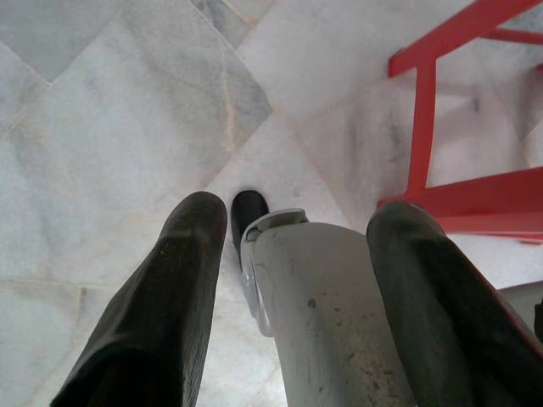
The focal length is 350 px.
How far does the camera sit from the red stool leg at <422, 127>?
roughly 52.6 centimeters
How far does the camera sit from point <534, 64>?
roughly 65.7 centimeters
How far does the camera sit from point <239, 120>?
roughly 62.0 centimeters
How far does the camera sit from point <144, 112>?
roughly 61.0 centimeters
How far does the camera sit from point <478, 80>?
roughly 64.8 centimeters
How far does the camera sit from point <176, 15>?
roughly 60.8 centimeters
